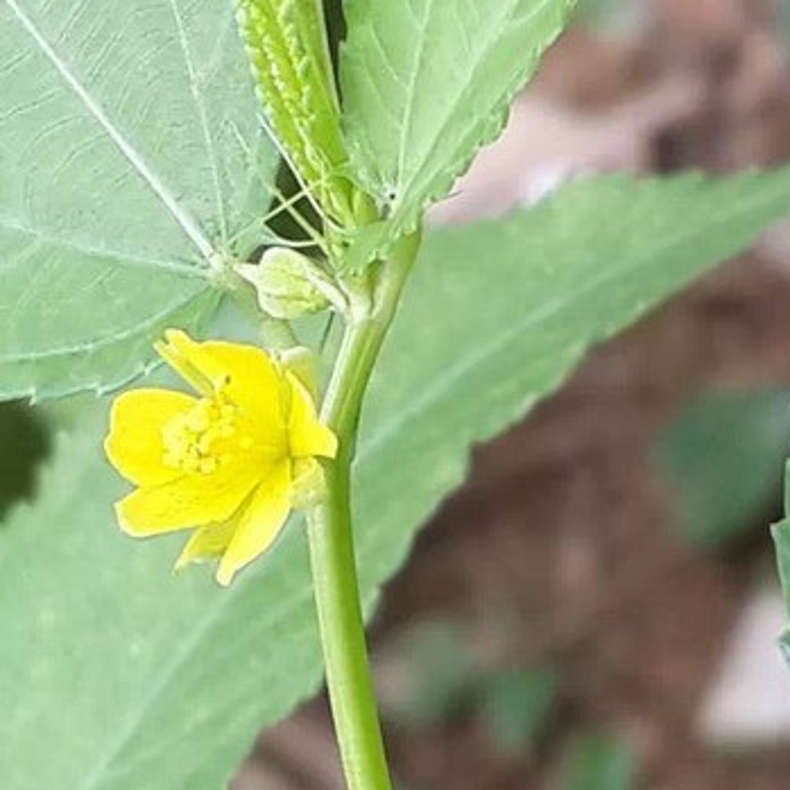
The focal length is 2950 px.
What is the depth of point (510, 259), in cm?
20.3
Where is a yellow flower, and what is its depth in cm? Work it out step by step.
Pixel: (218, 451)
Endpoints: (177, 567), (261, 351)
Size in pixels = sqrt((261 - 177)**2 + (567 - 351)**2) = 232 px
Real size ~ 1.1 cm
Depth = focal length * real size / size in pixels = 2950 * 1.1 / 232 = 14.0 cm
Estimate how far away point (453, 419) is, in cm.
19.2
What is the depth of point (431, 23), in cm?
13.6
